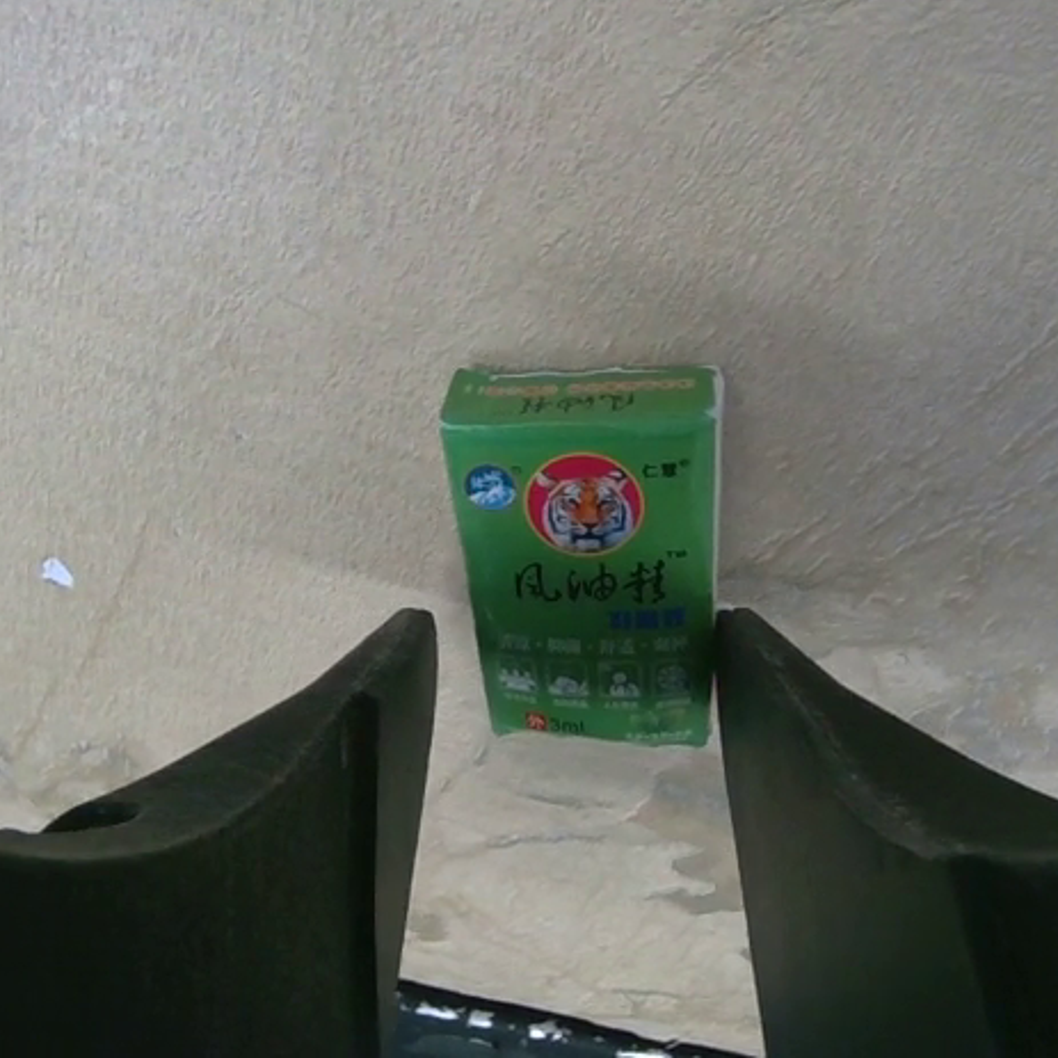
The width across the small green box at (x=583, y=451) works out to 3.3 cm.
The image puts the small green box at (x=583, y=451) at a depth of 12.3 cm.
